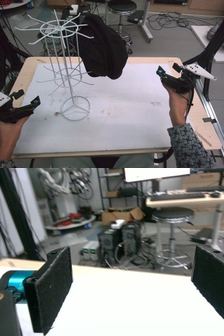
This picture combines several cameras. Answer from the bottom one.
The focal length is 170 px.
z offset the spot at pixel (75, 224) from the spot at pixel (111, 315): 2.52 m
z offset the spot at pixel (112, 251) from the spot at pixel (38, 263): 1.05 m
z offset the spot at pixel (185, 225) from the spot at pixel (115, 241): 0.68 m
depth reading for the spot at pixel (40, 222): 2.60 m
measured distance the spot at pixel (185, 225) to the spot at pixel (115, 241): 1.26 m
